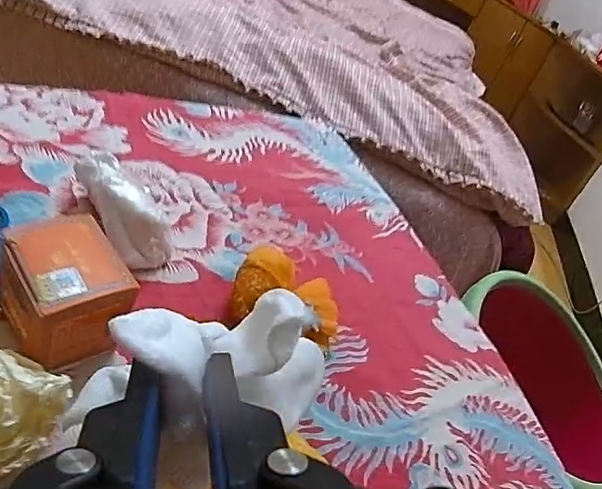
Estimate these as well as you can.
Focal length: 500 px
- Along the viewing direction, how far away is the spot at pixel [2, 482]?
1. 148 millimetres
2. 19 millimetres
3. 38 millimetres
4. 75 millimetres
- 1.
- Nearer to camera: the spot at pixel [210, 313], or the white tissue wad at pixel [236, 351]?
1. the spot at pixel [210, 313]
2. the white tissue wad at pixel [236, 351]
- 2.
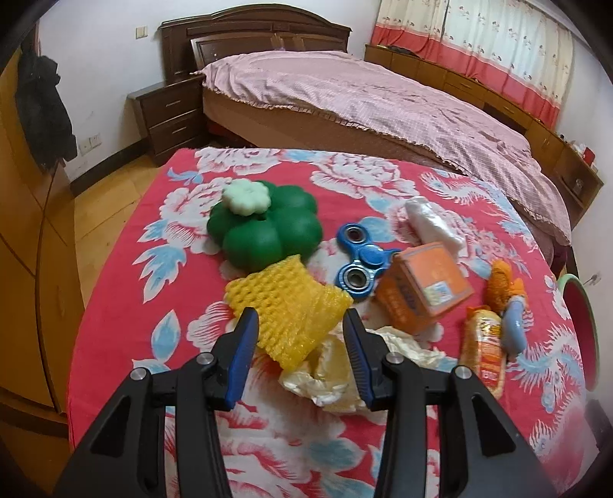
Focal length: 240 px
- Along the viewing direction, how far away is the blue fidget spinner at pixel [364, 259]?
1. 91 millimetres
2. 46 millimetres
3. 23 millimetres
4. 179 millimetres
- 4.
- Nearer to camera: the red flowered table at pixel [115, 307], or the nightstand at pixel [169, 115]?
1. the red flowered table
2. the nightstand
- 1.
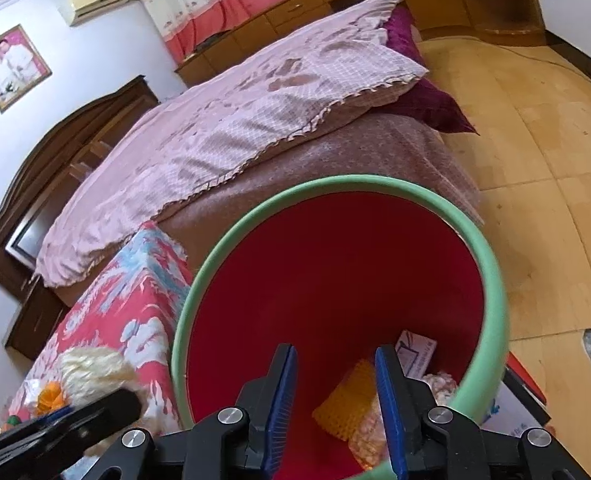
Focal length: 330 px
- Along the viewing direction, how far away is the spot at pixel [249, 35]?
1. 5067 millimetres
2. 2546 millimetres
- 2.
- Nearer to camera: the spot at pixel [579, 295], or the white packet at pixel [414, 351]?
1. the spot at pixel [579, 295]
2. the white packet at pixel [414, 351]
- 2.
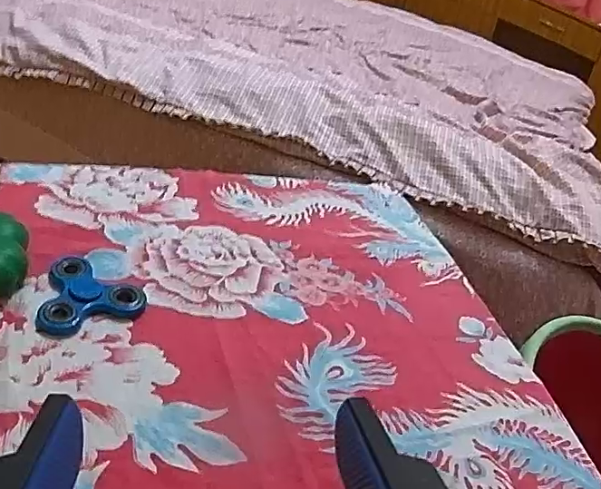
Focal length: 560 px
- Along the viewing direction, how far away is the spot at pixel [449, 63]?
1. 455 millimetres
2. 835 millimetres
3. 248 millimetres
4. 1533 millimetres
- 4.
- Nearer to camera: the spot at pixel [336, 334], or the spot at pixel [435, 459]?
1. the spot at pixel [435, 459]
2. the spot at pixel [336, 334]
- 1.
